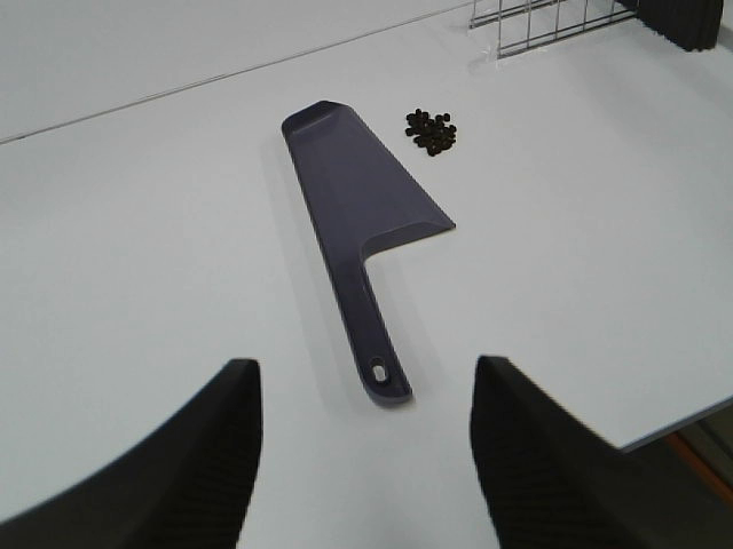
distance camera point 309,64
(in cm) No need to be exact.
69 centimetres or so.
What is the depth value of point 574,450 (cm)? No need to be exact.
8 centimetres or so.
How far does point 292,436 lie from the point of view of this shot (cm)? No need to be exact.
Close to 38 centimetres.
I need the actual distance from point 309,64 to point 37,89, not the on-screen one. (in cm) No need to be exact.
They're about 35 centimetres apart.
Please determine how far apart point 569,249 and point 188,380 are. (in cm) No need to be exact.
Approximately 31 centimetres.
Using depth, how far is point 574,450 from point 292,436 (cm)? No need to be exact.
Best guess: 32 centimetres.
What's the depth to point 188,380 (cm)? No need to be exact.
Estimated at 42 centimetres.
